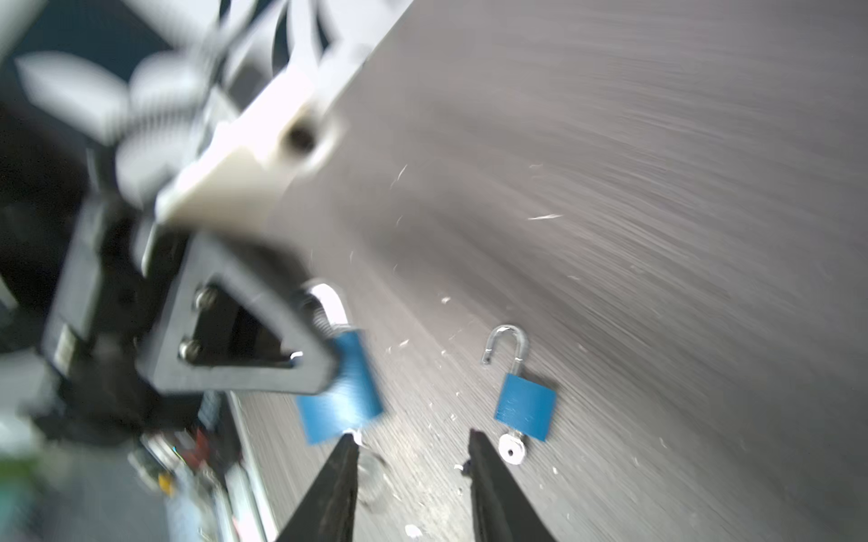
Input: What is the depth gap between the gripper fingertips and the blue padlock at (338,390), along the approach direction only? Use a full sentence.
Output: Moving straight along its axis, the tool tip reaches the level of the blue padlock at (338,390) after 3.0 centimetres.
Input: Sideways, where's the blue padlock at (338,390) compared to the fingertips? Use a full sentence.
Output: Taken left-right from the claw, the blue padlock at (338,390) is located 3.0 centimetres left.
